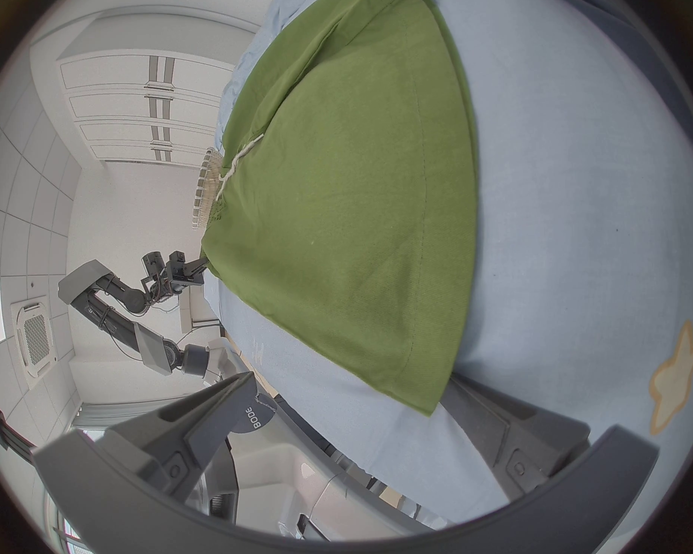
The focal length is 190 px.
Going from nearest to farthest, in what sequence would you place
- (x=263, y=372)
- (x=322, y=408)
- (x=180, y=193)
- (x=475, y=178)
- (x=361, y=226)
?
(x=475, y=178), (x=361, y=226), (x=322, y=408), (x=263, y=372), (x=180, y=193)

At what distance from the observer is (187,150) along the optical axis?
58.06 inches

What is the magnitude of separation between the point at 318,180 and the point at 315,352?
0.13 m

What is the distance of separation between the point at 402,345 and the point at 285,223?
136 mm

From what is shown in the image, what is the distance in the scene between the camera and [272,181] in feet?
0.58

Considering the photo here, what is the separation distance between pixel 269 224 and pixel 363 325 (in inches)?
5.66

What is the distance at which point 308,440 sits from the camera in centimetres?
17.2

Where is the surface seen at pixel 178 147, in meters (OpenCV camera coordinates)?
(-1.739, -1.356, 1.383)

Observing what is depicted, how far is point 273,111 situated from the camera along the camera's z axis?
0.583 ft

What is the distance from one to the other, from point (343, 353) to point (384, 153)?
11.3 centimetres

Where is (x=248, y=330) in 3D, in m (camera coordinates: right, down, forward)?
(-0.150, 0.082, 0.272)

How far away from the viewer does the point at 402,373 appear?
84mm

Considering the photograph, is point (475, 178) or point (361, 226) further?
point (361, 226)

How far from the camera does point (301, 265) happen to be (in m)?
0.15

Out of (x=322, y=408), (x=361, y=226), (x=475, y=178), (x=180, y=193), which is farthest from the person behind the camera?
(x=180, y=193)

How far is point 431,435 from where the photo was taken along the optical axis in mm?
76

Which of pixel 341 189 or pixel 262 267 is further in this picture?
pixel 262 267

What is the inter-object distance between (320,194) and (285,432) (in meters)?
0.24

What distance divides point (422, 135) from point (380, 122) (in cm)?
3.1

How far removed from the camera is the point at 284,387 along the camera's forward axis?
0.19m

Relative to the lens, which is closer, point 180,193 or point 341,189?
point 341,189

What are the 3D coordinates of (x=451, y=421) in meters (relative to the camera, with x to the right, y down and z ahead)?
(0.049, 0.067, 0.072)

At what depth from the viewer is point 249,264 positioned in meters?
0.20
